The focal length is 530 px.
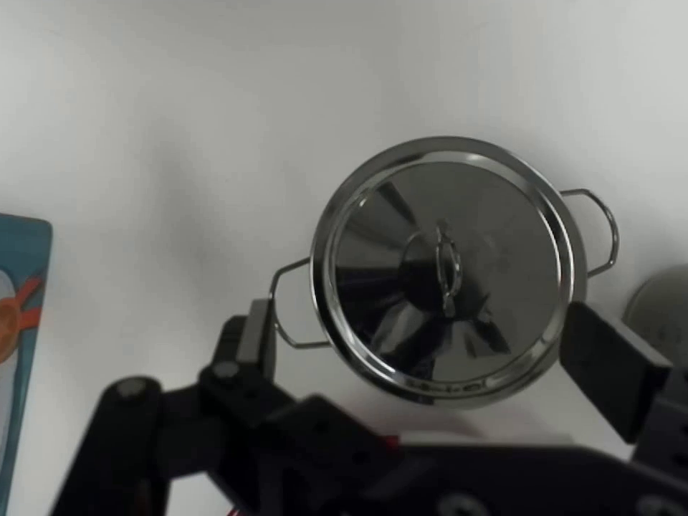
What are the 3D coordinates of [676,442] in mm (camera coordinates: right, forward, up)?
(57, 93, -32)

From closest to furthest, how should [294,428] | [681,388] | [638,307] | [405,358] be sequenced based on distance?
1. [294,428]
2. [681,388]
3. [405,358]
4. [638,307]

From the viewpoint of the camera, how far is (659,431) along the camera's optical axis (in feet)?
0.311

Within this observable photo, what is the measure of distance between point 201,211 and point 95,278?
2.48 inches

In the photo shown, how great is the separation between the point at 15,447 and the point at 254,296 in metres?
0.140

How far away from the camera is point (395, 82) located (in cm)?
26.5

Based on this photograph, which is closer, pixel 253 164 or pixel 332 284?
pixel 332 284

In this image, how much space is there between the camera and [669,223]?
0.265 meters

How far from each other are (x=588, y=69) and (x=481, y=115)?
57 mm

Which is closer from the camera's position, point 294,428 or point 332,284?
point 294,428

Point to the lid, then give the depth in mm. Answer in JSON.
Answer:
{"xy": [490, 240], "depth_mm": 195}

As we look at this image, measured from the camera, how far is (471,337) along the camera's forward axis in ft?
0.636

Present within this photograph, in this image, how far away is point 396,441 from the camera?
254 millimetres

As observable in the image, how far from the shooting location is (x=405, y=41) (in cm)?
26.6

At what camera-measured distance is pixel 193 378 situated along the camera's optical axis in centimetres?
25.7

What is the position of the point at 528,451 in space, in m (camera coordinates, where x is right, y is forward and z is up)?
(0.034, 0.098, -0.035)

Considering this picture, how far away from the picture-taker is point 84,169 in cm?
26.0

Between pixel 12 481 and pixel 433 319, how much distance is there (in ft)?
0.739
